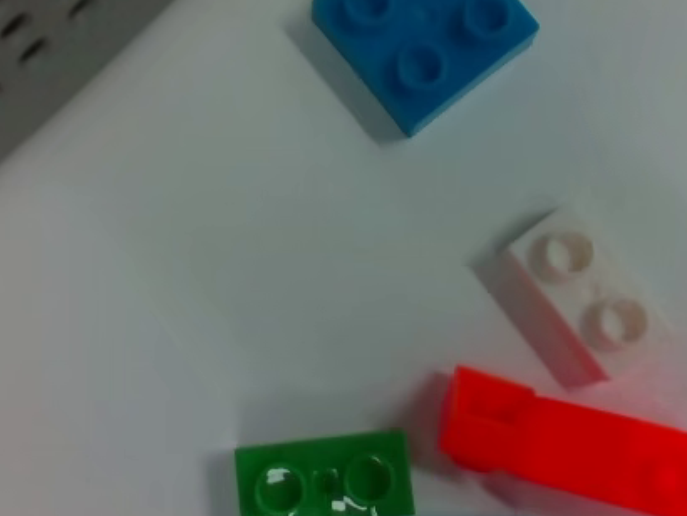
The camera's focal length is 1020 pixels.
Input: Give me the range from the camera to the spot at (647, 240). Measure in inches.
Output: about 7.8 inches
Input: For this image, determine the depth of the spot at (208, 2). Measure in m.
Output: about 0.201 metres
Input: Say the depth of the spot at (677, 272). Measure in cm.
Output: about 19.7 centimetres
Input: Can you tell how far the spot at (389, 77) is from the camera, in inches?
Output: about 7.5 inches
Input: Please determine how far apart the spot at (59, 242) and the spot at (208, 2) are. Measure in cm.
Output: about 5.5 centimetres
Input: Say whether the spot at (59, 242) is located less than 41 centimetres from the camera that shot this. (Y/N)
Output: Y
